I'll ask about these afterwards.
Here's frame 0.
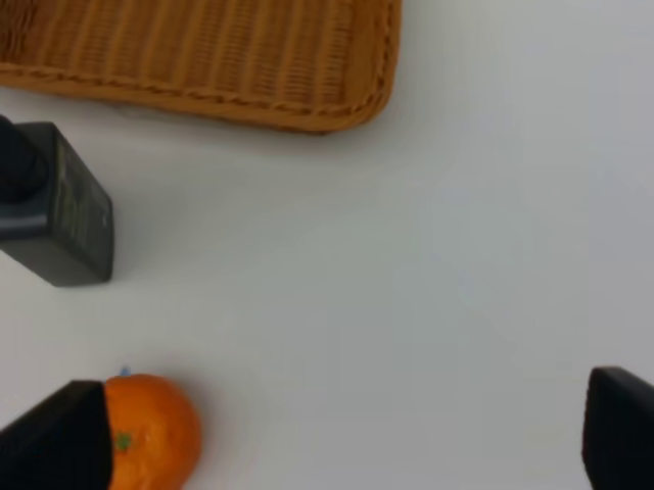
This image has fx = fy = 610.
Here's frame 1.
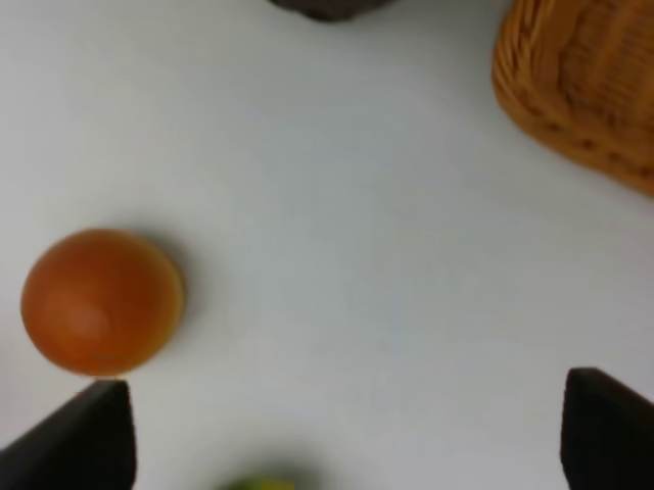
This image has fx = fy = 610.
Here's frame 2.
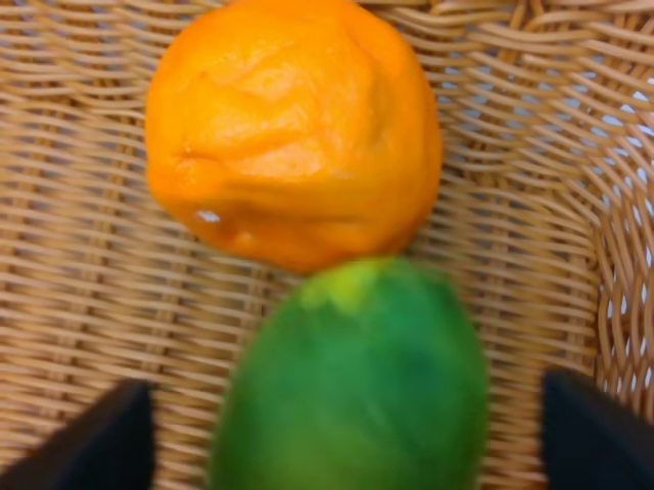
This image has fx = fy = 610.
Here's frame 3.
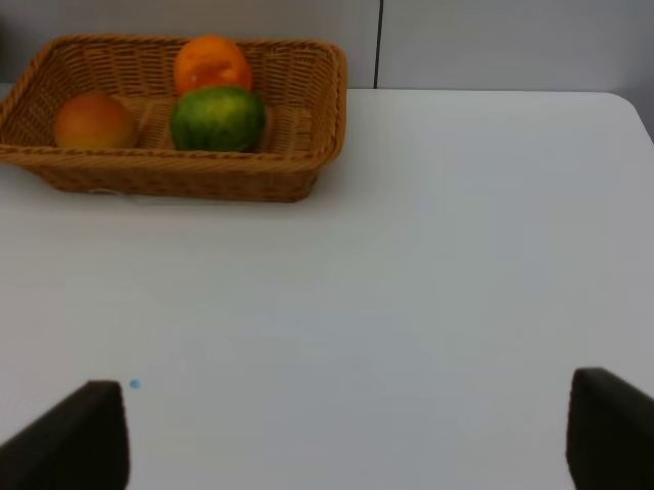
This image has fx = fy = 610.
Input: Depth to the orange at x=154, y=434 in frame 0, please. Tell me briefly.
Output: Looks like 32.0 cm.
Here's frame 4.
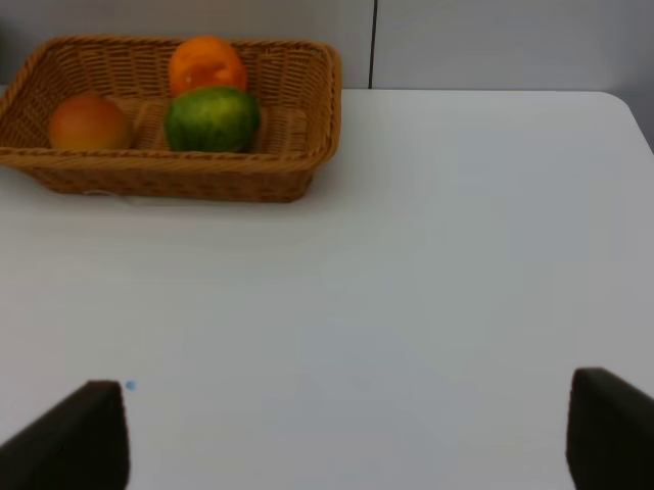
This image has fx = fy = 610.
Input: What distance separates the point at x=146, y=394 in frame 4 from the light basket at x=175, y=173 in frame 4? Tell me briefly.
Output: roughly 17.2 cm
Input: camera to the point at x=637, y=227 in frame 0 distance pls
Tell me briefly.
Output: 43.3 cm or so.
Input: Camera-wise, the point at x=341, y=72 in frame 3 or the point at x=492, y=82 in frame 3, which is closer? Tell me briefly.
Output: The point at x=341, y=72 in frame 3 is nearer.
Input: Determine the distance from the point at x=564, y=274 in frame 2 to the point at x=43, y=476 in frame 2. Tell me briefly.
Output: I'd say 18.5 cm.
